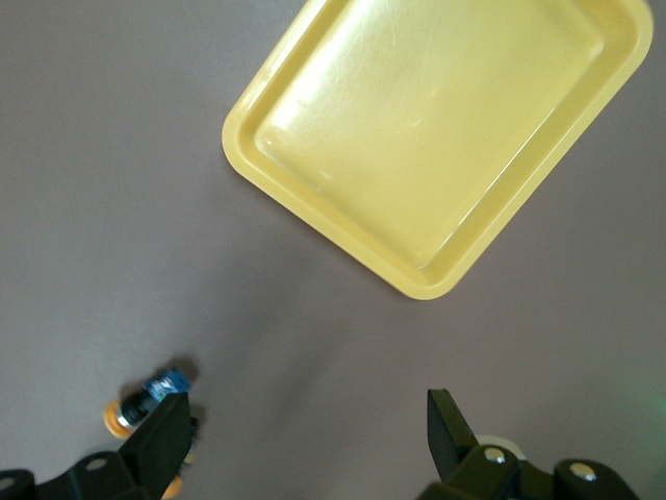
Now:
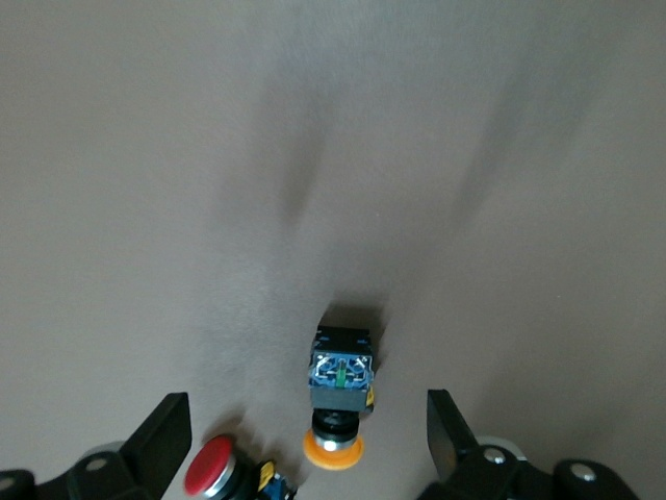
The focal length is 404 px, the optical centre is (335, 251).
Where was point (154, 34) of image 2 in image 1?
[115, 256]
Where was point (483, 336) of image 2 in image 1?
[261, 431]
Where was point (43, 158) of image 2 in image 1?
[29, 297]
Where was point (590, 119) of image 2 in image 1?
[323, 338]
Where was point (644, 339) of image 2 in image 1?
[343, 444]
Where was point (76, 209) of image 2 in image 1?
[40, 326]
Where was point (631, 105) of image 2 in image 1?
[341, 336]
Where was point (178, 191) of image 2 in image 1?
[106, 329]
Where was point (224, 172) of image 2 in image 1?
[135, 325]
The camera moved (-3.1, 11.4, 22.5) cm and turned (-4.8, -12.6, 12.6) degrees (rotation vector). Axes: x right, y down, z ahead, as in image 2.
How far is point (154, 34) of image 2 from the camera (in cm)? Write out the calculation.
Match in image 1: (115, 256)
Lens distortion: small
Corrected for the turn = (115, 256) rotated by (4.8, 12.6, -12.6) degrees = (221, 258)
Shift in y = 258 - 34 = 224 px
Pixels from centre = 258 - 251 = 7 px
Depth = (focal length * move down - pixels from centre * move ahead) / shift = (404 * 11.4 - 7 * 22.5) / 224 = (4605.6 - 157.5) / 224 = 4448.1 / 224 = 19.9 cm
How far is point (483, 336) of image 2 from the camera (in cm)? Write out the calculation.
Match in image 1: (261, 431)
Lens distortion: small
Corrected for the turn = (261, 431) rotated by (4.8, 12.6, -12.6) degrees = (387, 393)
Shift in x = 387 - 483 = -96 px
Pixels from centre = 387 - 335 = 52 px
Depth = (focal length * move right - pixels from centre * move ahead) / shift = (404 * (-3.1) - 52 * 22.5) / (-96) = (-1252.4 - 1170) / (-96) = -2422.4 / (-96) = 25.2 cm
